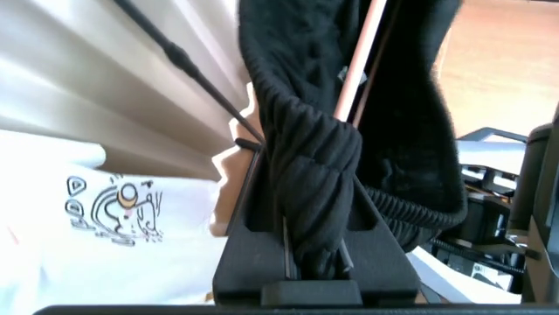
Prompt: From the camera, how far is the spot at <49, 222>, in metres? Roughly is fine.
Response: 0.39 m

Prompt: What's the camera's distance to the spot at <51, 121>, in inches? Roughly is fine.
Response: 22 in

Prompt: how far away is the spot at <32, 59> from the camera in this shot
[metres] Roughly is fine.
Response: 0.54 m

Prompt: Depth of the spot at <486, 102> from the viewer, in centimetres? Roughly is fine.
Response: 113 cm

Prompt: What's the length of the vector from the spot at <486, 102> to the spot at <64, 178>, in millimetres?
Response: 1390 mm

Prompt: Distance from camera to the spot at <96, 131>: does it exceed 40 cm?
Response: yes

